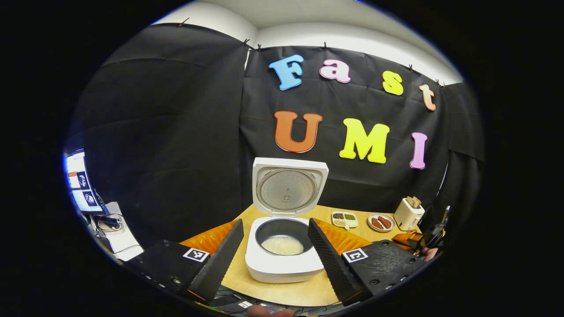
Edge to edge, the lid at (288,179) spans 22.1 centimeters.
